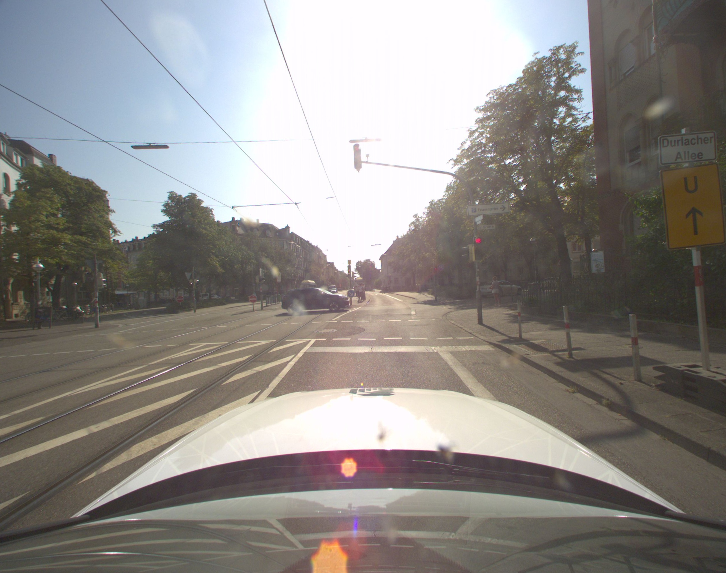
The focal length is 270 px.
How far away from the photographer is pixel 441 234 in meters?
27.6

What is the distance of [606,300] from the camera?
835 centimetres

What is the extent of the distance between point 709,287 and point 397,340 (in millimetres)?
6415

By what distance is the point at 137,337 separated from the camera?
1064cm

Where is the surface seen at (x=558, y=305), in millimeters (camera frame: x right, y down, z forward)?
(6377, 696, 9087)

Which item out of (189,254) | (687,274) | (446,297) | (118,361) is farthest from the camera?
(189,254)

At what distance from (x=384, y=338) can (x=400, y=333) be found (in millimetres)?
825

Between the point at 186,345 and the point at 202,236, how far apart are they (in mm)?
28795

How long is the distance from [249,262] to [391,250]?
45447 millimetres

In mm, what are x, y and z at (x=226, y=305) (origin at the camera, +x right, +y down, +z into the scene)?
(-17764, 2500, 34134)

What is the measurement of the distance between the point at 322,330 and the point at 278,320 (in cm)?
483

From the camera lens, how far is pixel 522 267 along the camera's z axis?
5230 cm

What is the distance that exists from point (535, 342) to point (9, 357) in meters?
14.7

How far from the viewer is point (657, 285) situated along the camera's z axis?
21.5 feet

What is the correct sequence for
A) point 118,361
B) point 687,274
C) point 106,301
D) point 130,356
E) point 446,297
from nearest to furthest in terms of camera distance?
point 687,274
point 118,361
point 130,356
point 446,297
point 106,301

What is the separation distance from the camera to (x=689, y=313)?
555 centimetres

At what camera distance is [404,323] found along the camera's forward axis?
10.6 meters

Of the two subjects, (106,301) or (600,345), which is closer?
(600,345)

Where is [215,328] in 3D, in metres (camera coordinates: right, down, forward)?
(-6.60, 1.86, 11.74)

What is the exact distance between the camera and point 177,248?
3022 centimetres

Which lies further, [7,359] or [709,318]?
[7,359]

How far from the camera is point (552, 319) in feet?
28.7

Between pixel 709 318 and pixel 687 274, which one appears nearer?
pixel 709 318
